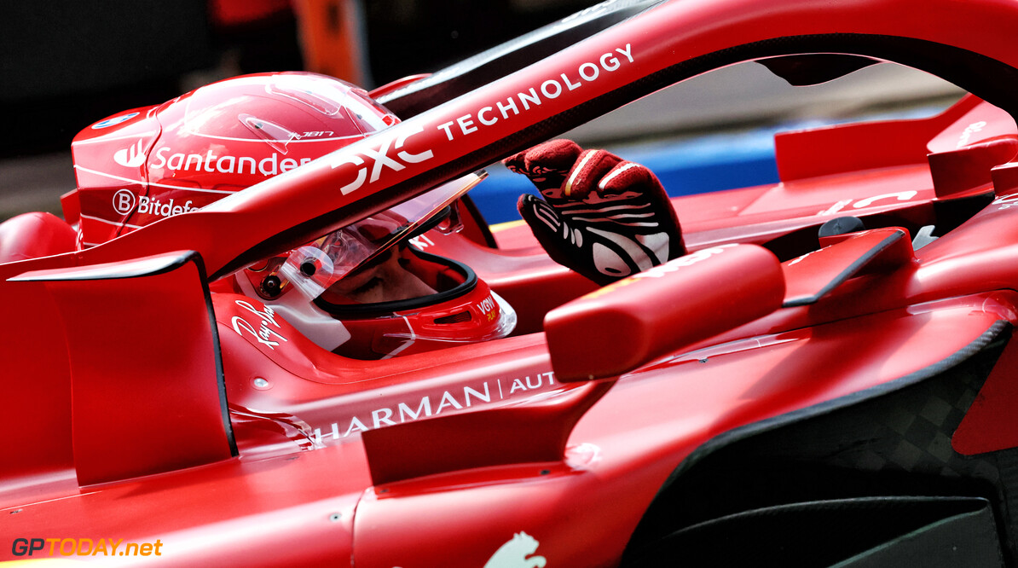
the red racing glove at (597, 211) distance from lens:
102.3 cm
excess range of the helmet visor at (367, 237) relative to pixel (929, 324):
24.4 cm
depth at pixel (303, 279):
99.2 cm
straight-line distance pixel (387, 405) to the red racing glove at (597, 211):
24.7 cm
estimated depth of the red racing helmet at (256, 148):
96.5 cm
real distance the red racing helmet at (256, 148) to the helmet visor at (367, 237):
11.1 cm
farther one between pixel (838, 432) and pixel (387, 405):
pixel (387, 405)
